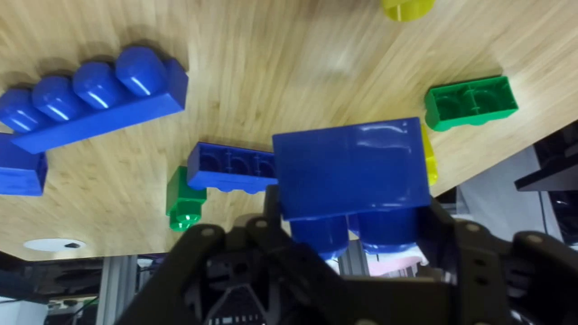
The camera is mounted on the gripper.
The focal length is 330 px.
For the blue building block at pixel (352, 167) and pixel (98, 75), whose distance to the camera is larger?
Answer: Of the blue building block at pixel (352, 167) and pixel (98, 75), the one with the larger depth is pixel (98, 75).
Has pixel (369, 144) got more than 30 centimetres of space between it and the camera?
Answer: No.
How far do you reckon the blue building block at pixel (352, 167) is from pixel (249, 31)?
Answer: The segment joining the blue building block at pixel (352, 167) and pixel (249, 31) has a length of 10.9 centimetres.
Which is closer to where the photo was taken from, pixel (402, 19) or pixel (478, 18)?
Answer: Of pixel (402, 19) and pixel (478, 18), the shallower in depth is pixel (402, 19).
If you measured straight from pixel (501, 113) to pixel (402, 19) with a ruler, what would you get?
Answer: Pixel (501, 113) and pixel (402, 19) are 15.3 centimetres apart.
